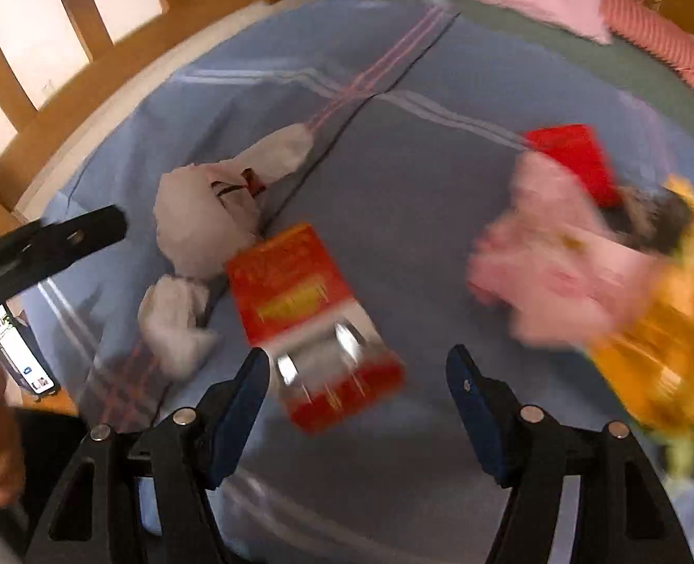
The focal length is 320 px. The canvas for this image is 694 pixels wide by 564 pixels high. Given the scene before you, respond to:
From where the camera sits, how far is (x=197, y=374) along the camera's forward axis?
0.547 feet

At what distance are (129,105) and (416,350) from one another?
1.625 ft

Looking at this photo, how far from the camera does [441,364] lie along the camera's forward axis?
0.16 meters

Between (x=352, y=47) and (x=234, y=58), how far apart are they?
0.518 ft

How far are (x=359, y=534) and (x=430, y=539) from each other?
0.04 meters

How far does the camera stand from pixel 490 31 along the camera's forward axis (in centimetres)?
33.4

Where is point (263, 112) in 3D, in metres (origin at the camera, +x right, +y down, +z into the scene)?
(-0.078, -0.154, 0.257)

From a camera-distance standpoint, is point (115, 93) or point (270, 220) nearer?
point (270, 220)

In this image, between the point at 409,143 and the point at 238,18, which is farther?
the point at 238,18

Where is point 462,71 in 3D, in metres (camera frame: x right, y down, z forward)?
(0.123, -0.228, 0.276)

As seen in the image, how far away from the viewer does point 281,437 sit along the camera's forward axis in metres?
0.15

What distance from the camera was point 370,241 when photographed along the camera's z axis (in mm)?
193

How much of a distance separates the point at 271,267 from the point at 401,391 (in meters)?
0.09

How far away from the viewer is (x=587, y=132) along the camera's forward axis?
0.553 feet

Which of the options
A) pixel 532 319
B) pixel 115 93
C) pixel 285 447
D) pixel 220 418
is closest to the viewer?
pixel 220 418

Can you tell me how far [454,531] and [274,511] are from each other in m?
0.09

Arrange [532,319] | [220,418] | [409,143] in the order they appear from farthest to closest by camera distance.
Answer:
[409,143] → [532,319] → [220,418]

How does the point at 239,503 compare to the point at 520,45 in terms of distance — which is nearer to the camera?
the point at 239,503

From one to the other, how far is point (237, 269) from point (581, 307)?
16.4cm

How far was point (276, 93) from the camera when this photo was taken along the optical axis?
0.879 feet

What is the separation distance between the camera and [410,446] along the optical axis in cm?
14.0

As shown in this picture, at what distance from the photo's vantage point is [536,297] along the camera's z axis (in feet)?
0.37

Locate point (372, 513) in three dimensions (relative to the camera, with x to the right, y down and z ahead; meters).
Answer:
(0.011, 0.113, 0.126)
